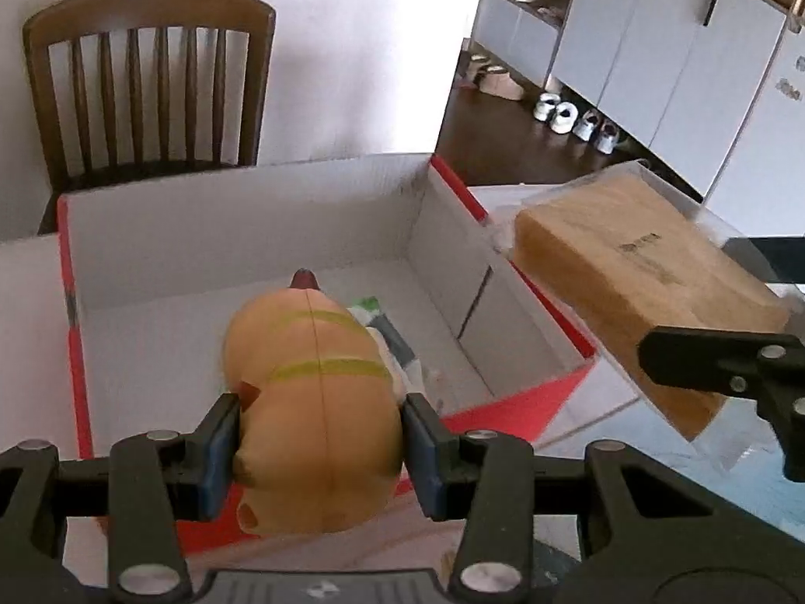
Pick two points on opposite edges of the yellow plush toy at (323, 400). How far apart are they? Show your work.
Physical size ≈ 3.5 cm
Edge pixels: (242, 408), (392, 394)
Apparent size = sqrt((392 - 242)^2 + (408 - 394)^2) = 151 px
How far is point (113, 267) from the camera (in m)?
0.394
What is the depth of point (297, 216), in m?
0.427
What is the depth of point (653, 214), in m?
0.197
